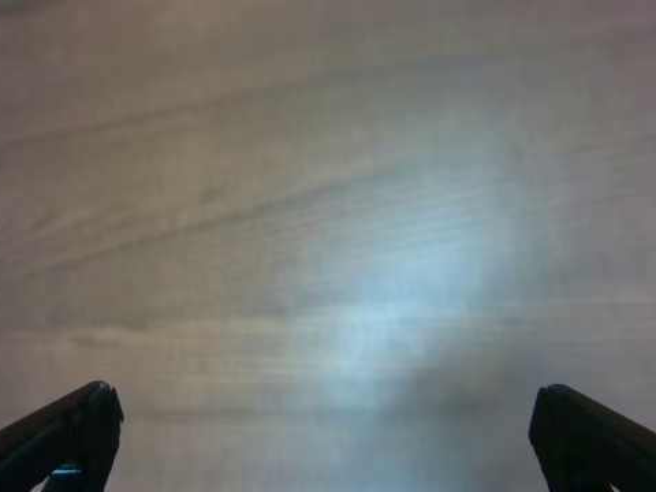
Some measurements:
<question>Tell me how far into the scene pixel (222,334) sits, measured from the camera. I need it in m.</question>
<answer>Estimated at 0.387 meters.</answer>
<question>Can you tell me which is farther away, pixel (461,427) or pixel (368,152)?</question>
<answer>I think pixel (368,152).</answer>
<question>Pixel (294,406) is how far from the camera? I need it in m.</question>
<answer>0.363 meters.</answer>
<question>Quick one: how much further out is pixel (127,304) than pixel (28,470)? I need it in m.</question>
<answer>0.346 meters farther.</answer>
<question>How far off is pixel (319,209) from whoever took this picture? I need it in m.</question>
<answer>Pixel (319,209) sits about 0.385 meters away.</answer>
